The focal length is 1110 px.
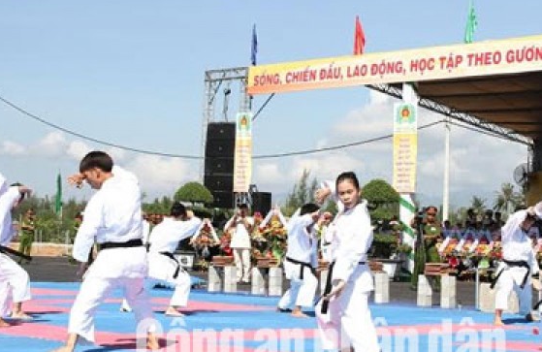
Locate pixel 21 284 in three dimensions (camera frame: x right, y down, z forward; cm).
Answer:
(-281, 122, 1269)

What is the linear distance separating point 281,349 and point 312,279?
4.89 metres

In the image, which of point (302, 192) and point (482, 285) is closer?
point (482, 285)

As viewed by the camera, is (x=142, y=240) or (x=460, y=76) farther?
(x=460, y=76)

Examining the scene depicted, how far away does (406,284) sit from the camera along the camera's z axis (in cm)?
2466

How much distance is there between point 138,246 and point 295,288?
260 inches

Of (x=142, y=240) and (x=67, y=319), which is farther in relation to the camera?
(x=67, y=319)

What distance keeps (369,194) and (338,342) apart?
17.2 meters

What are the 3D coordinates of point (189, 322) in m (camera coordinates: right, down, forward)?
(-1.02, 1.84, 14.06)

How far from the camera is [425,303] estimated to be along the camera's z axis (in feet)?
60.2

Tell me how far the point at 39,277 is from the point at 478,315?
1250 centimetres

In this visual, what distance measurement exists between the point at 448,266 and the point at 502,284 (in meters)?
4.79

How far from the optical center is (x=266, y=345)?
36.5 ft

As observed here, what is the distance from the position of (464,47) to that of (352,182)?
1575cm

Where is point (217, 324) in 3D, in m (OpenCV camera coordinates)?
(-0.66, 1.84, 13.82)

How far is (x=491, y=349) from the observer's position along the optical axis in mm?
10867

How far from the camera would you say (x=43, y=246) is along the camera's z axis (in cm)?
4363

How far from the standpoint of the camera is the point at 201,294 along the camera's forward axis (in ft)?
68.2

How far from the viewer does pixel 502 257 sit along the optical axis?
14383 mm

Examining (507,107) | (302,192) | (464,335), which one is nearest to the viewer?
(464,335)

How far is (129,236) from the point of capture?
9877 mm

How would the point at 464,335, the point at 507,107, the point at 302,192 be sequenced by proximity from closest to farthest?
the point at 464,335, the point at 507,107, the point at 302,192

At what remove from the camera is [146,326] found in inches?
408
